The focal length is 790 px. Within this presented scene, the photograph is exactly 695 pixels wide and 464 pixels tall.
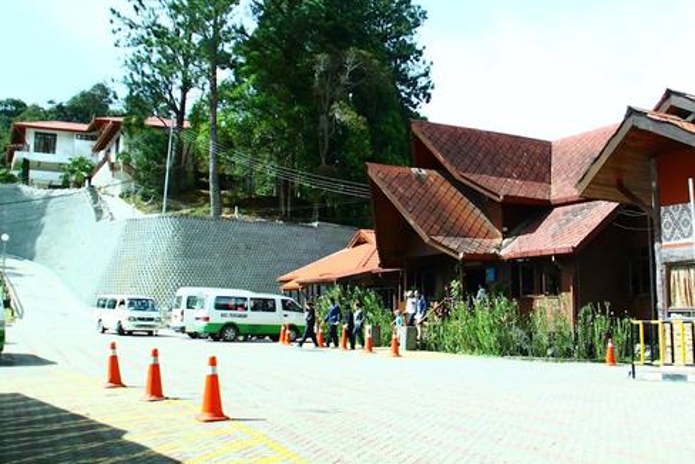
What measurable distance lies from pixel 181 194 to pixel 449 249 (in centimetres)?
3810

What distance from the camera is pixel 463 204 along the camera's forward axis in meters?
30.9

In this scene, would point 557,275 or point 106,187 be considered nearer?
point 557,275

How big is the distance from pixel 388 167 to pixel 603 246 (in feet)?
29.8

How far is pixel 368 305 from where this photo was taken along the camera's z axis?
103ft

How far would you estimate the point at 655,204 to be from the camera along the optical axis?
19441 mm

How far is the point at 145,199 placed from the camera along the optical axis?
60.4 metres

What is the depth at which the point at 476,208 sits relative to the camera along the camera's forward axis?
30.7 metres

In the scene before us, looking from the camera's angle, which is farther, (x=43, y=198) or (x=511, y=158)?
(x=43, y=198)

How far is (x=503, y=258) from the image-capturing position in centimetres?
2767

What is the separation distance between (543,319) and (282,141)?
103ft

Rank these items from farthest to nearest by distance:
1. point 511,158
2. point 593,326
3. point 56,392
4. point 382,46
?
1. point 382,46
2. point 511,158
3. point 593,326
4. point 56,392

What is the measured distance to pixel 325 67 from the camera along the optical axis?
51.3 meters

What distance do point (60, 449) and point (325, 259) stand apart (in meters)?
34.4

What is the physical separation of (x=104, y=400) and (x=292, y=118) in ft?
132

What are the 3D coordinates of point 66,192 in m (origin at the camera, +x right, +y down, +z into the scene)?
(-22.26, -3.12, 64.16)

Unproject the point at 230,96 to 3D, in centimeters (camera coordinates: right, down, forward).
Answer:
(-764, -887, 5209)

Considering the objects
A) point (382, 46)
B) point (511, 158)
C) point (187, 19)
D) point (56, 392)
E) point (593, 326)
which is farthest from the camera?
point (382, 46)

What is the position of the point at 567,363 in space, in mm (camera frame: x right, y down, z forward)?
(6104, 3655, 21833)

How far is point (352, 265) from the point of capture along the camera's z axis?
37.6 metres

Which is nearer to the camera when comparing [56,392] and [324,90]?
[56,392]

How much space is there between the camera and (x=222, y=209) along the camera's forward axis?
58.2 m

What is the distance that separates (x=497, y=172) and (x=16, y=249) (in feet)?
165
